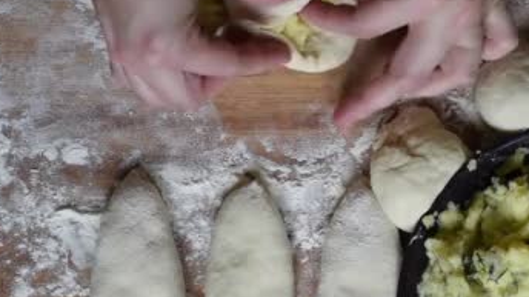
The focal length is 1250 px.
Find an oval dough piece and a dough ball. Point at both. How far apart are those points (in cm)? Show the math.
Oval dough piece: at (412, 163), depth: about 75.7 cm
Dough ball: at (299, 30), depth: about 76.4 cm
Difference across the image: about 10.7 cm
Depth difference = 76.4 - 75.7 = 0.7 cm
Straight-line distance = sqrt(difference across the image^2 + depth difference^2) = sqrt(10.7^2 + 0.7^2) = 10.7 cm
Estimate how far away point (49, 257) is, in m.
0.790
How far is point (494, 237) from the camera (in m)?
0.729
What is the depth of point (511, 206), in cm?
73.1
